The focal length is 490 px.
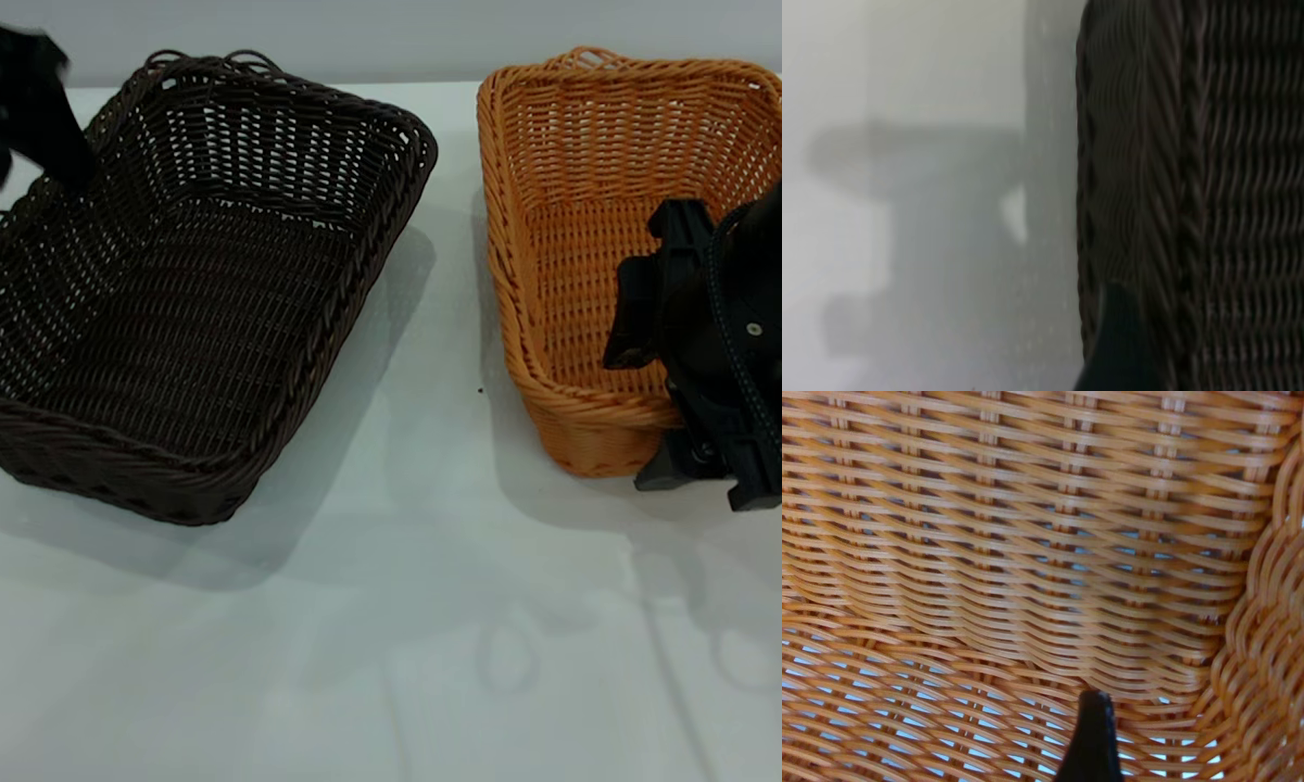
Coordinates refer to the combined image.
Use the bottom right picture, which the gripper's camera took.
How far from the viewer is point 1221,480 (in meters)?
0.144

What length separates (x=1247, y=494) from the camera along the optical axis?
0.471 feet

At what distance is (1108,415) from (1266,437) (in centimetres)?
4.3

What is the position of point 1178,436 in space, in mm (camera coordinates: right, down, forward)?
(39, -43, 141)

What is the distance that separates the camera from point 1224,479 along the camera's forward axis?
0.143 m

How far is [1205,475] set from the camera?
144mm

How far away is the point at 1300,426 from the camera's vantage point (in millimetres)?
132

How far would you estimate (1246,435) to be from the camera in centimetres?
13.6

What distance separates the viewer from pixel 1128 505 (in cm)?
15.4

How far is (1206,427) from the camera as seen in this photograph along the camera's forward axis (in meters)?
0.137

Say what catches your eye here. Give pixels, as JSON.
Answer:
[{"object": "woven floor", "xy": [946, 718]}]

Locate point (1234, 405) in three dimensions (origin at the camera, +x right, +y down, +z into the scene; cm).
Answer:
(5.2, -4.9, 13.3)
